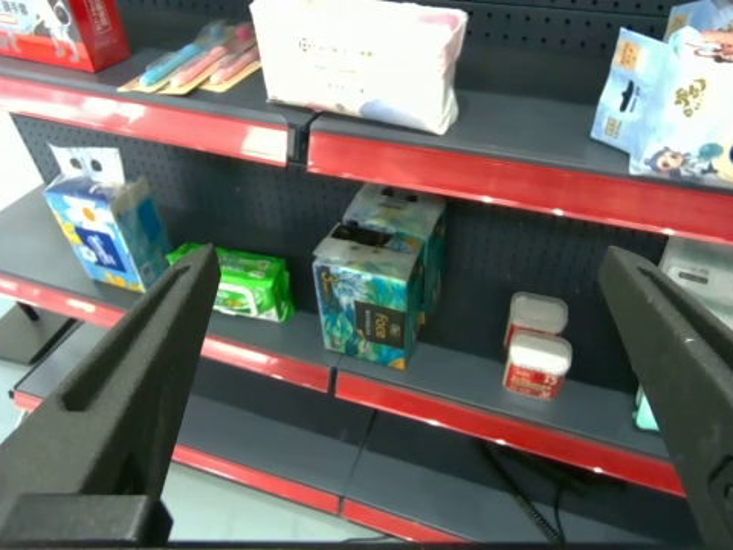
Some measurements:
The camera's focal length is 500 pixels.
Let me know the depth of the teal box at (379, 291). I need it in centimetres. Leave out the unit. 64.9
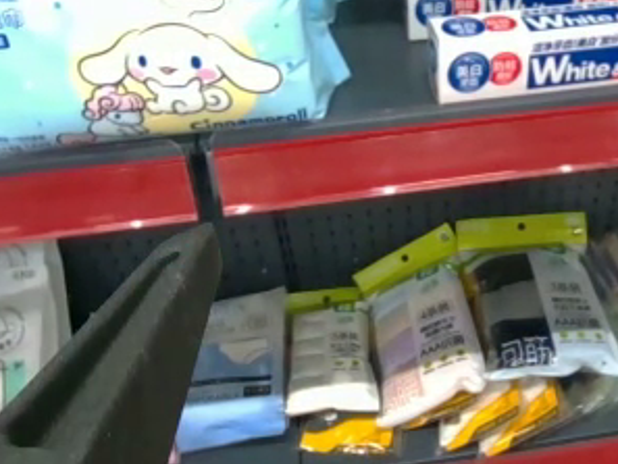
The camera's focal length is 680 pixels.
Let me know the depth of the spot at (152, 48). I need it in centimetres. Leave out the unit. 38.4
